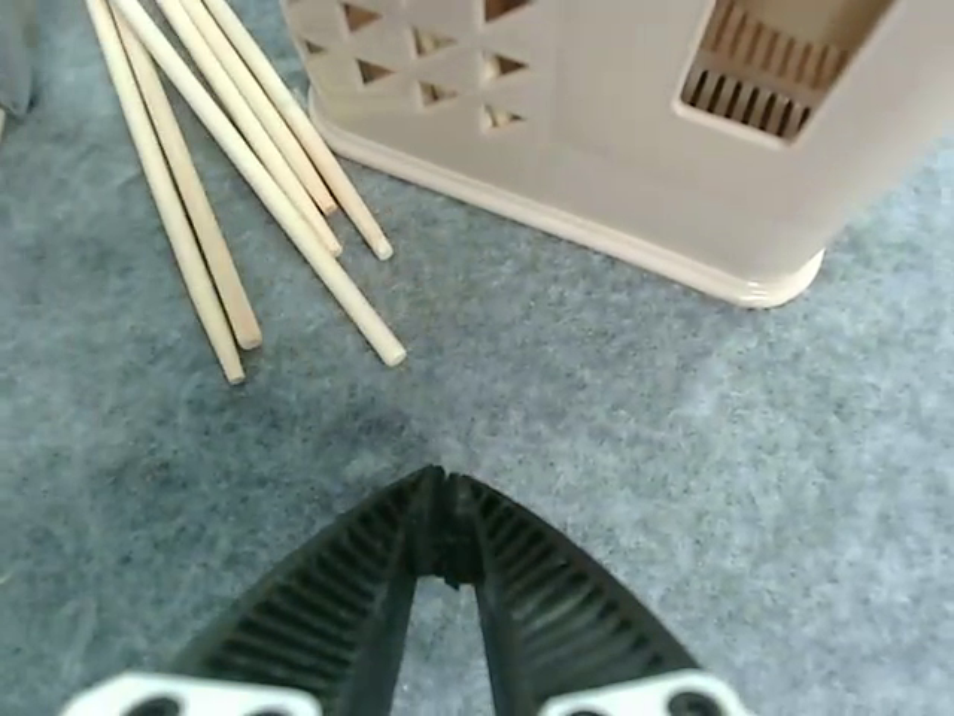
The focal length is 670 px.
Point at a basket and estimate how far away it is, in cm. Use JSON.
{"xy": [596, 134], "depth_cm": 13.9}
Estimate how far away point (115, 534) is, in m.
0.15
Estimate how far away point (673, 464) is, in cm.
15.8
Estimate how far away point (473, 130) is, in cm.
15.6
